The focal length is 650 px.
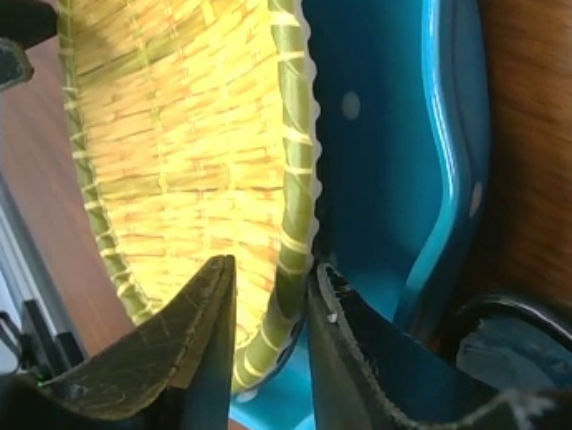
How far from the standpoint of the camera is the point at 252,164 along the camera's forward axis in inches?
7.09

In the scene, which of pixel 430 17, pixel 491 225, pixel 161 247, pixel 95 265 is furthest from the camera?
pixel 95 265

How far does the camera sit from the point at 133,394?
73mm

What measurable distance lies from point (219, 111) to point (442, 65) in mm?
85

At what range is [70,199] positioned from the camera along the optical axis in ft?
1.435

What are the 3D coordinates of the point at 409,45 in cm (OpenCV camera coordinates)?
(2.7, -3.7, 14.0)

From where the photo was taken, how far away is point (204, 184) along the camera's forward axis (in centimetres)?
20.7

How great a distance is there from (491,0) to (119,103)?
5.70 inches

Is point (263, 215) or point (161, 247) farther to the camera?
point (161, 247)

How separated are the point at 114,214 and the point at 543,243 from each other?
0.554ft

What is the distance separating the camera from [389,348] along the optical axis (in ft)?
0.300

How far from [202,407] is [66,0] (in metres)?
0.202

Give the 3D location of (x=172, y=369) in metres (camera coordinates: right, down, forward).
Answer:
(-0.014, 0.020, 0.083)

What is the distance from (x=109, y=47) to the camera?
0.233 m

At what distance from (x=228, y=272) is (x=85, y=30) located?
150mm

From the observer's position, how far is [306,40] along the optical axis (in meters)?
0.126

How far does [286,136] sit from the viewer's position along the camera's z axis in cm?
12.9

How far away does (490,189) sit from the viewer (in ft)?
0.480

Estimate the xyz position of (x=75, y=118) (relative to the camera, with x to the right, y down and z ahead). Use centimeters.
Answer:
(-8.6, -3.9, 26.1)

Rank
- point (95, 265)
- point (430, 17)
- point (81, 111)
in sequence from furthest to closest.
point (95, 265) > point (81, 111) > point (430, 17)

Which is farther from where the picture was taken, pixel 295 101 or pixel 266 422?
pixel 266 422
